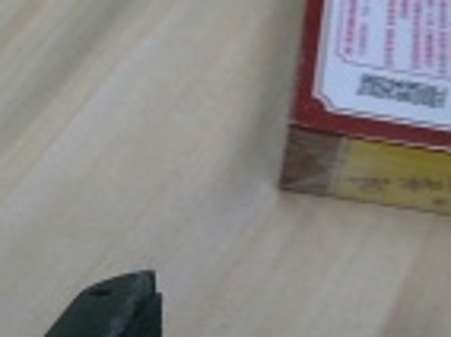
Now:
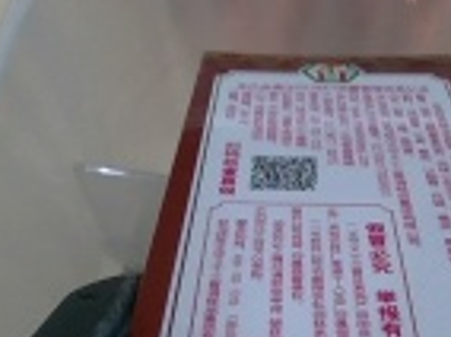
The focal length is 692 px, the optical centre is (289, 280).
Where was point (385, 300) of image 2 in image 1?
moved
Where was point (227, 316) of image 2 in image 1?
moved
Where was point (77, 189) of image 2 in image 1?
out of view
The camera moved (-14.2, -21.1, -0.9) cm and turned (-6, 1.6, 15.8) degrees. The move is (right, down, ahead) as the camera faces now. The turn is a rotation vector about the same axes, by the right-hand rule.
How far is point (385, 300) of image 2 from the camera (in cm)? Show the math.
Match in image 1: it moved, so can't triangulate
Depth ≈ 9.1 cm
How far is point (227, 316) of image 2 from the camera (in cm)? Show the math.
Match in image 1: it moved, so can't triangulate
Depth ≈ 8.8 cm
